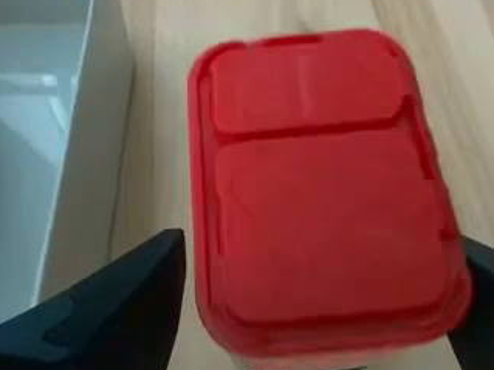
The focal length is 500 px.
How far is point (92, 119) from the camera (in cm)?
14.3
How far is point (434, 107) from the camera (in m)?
0.196
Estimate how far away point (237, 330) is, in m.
0.074
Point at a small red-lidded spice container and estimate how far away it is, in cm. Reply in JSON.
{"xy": [333, 277], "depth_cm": 7.5}
